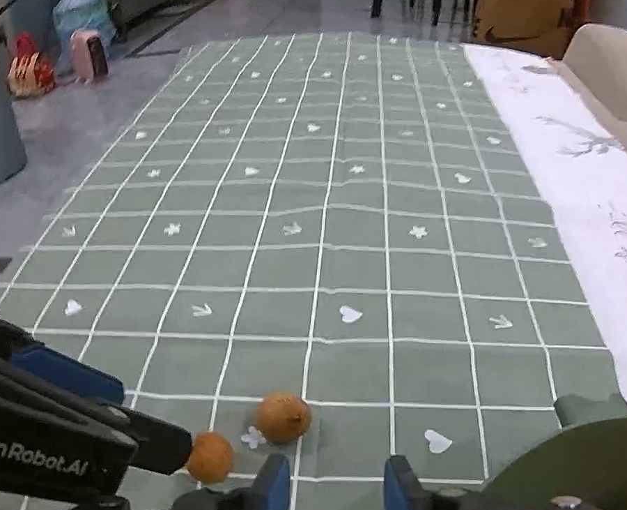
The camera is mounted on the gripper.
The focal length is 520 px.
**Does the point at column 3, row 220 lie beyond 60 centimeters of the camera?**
Yes

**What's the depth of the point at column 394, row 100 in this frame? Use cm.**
63.0 centimeters

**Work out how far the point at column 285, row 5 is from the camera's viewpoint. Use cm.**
318.2 centimeters

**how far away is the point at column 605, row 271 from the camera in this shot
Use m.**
0.369 meters

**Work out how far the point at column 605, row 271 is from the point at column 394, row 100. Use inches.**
14.0 inches

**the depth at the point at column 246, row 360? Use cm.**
30.7 centimeters

